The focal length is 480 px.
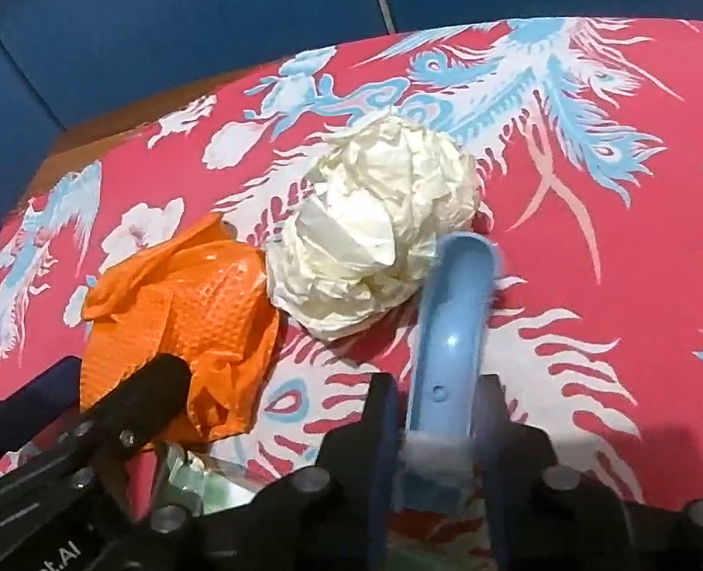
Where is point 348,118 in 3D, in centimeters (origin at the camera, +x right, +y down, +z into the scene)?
(-0.3, -7.8, 21.4)

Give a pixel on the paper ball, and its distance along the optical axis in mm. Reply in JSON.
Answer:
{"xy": [375, 226], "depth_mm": 117}

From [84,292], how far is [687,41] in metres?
0.335

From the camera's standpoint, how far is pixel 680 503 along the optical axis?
3.57 inches

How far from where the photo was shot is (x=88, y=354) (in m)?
0.176

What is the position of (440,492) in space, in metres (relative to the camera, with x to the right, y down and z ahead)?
(0.020, 0.051, 0.108)

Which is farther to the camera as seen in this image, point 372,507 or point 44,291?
point 44,291

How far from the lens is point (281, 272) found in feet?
0.430

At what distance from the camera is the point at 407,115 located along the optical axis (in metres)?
0.202

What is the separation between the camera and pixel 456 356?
5.01 inches

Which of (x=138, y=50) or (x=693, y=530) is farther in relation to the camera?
(x=138, y=50)

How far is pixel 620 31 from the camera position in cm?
18.7

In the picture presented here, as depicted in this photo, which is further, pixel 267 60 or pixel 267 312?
pixel 267 60

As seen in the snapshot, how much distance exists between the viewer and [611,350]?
119 millimetres

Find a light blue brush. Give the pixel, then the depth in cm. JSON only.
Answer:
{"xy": [453, 327], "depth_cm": 13.0}

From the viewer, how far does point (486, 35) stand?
0.216m

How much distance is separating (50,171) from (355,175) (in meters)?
0.343

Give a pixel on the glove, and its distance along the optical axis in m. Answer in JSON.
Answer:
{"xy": [184, 312], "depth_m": 0.146}

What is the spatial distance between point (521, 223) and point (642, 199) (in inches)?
1.76

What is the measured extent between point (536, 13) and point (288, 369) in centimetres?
50.9
